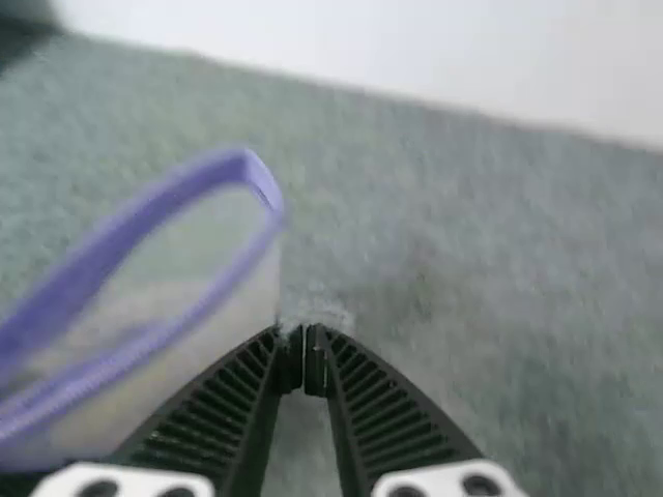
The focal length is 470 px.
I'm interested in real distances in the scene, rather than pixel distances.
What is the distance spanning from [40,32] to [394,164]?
47.1 cm

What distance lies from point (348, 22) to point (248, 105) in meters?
0.130

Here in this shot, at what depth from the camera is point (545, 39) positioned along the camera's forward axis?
1.359ft

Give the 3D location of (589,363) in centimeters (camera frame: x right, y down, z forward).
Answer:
(17.6, 8.1, 33.1)

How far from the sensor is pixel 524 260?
0.381 m

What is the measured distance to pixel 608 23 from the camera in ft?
1.279

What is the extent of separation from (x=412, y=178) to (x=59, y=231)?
30.9 centimetres

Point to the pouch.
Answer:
(156, 280)

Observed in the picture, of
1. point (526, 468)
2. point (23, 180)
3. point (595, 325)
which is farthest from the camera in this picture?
point (23, 180)

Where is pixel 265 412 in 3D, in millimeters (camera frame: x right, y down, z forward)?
(-17, 36, 103)

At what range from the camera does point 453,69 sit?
460 millimetres

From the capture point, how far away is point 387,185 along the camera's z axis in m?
0.426

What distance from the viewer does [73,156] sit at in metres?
0.443

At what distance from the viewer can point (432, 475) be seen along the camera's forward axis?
74mm

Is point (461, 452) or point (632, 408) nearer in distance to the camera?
point (461, 452)

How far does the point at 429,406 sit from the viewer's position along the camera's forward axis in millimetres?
95

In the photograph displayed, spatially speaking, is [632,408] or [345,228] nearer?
[632,408]

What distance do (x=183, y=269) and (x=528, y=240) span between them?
28.5 cm
